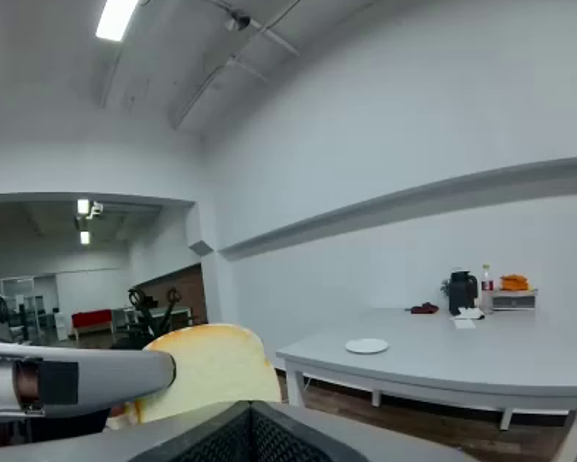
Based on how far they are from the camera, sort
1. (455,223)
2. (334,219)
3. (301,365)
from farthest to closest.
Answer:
1. (334,219)
2. (455,223)
3. (301,365)

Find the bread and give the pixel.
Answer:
(207,365)

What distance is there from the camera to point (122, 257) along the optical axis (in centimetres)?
528.4

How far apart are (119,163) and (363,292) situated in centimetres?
255.2

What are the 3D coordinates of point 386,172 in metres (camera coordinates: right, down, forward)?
(0.606, -0.375, 1.375)

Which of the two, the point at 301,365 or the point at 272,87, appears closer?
the point at 301,365

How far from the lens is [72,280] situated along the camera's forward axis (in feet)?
13.415

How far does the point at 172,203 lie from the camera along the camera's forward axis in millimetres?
2407

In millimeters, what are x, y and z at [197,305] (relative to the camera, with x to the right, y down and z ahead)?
(-1400, 1125, 3082)

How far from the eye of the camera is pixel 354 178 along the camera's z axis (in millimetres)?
1513

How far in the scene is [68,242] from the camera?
4.257 m

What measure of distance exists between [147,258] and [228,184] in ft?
11.224

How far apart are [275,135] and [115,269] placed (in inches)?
231.49

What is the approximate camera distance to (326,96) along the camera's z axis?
5.517 feet

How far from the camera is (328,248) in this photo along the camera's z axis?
1750mm

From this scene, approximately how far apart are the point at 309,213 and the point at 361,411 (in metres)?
1.490

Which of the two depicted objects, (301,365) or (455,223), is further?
(455,223)

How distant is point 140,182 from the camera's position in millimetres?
2043
